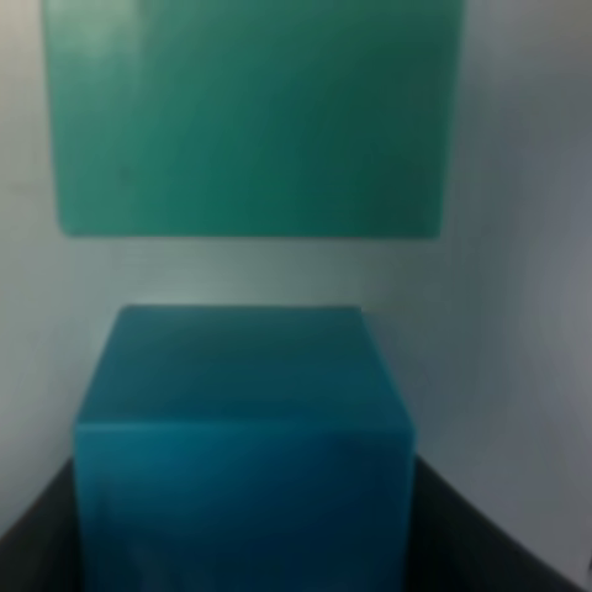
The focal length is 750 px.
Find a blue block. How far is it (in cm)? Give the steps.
Pixel: (246, 434)
Edge pixels: (74, 449), (413, 449)
Size in pixels = 413 - 74 = 339 px
True size ≈ 4.3 cm
Distance = focal length × true size / size in pixels = 750 × 4.3 / 339 = 9.5 cm
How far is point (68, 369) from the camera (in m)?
0.12
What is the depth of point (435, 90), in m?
0.11
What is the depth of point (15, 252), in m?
0.11
